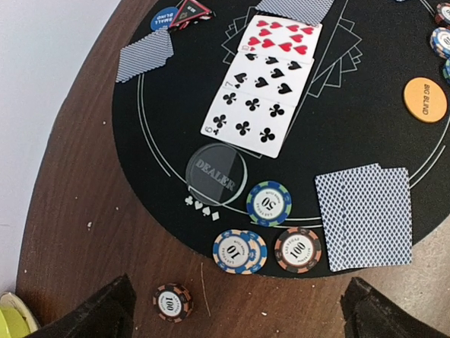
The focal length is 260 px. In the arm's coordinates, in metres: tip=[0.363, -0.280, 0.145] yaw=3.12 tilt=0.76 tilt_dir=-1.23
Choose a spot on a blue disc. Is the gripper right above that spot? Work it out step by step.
Blue disc: pixel (163, 18)
Spot straight below the gripper: (283, 263)
Gap right in the image ≈ -0.152 m
Gap up in the image ≈ 0.318 m
Image right, in the arm's axes = (cos(yaw), sin(yaw)) = (cos(3.12), sin(3.12)) = (-1.000, 0.022)
Image up, in the arm's axes = (-sin(yaw), cos(yaw)) = (-0.022, -1.000)
Move = gap right · image right + gap up · image up = -0.152 · (-1.000, 0.022) + 0.318 · (-0.022, -1.000) = (0.145, -0.321) m
New position = tip + move = (0.363, -0.280) + (0.145, -0.321) = (0.508, -0.601) m
Distance to move = √(0.145² + (-0.321)²) = 0.352 m
Lined up (within 0.02 m)? 0.352 ≥ 0.02, so no
